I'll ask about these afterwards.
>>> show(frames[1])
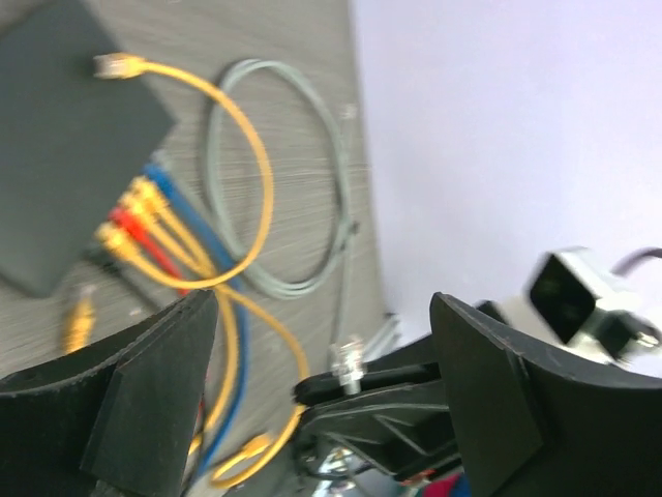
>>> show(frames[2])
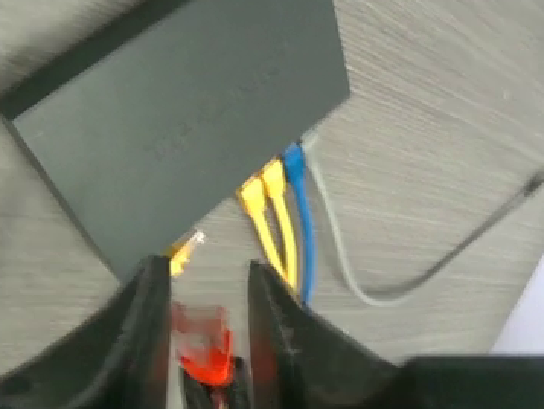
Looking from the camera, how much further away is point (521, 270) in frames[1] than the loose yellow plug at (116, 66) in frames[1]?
Point (521, 270) in frames[1] is farther by 0.468 meters.
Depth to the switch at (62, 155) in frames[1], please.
Depth: 0.230 meters.
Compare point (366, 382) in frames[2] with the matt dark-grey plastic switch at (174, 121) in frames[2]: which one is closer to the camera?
Point (366, 382) in frames[2], by the look of it.
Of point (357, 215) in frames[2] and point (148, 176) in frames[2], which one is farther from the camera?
It's point (357, 215) in frames[2].
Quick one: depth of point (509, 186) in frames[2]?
Close to 0.584 meters.
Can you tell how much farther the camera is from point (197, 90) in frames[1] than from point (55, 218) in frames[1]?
That's about 0.137 meters.
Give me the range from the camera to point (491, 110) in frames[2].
Maybe 0.496 meters.
